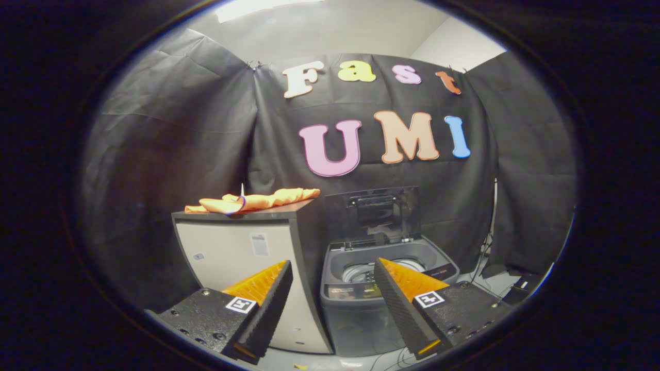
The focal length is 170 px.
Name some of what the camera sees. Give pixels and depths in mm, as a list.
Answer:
- washing machine (355, 316): 286 mm
- taller cabinet (243, 267): 302 mm

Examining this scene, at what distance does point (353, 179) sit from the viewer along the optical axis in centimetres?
76.0

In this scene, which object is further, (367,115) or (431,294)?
(367,115)

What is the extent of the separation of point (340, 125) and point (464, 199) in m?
0.809

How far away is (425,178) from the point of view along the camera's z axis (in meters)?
0.740

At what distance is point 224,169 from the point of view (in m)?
0.633

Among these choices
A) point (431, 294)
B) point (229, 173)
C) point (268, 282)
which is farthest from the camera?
point (229, 173)

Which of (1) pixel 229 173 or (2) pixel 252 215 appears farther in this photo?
(1) pixel 229 173

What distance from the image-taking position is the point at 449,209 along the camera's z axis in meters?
0.743

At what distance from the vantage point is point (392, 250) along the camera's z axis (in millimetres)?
547

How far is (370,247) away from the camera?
22.43 inches

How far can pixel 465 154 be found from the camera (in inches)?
28.25

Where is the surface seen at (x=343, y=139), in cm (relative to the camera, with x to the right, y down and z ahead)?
(4.6, -28.2, 74.8)

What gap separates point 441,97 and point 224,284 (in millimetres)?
1375

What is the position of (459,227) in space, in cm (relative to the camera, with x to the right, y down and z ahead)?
(71.7, 22.9, 74.8)

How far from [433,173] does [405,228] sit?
380 mm

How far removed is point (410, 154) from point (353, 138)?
0.934 ft

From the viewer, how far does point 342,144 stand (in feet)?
2.460
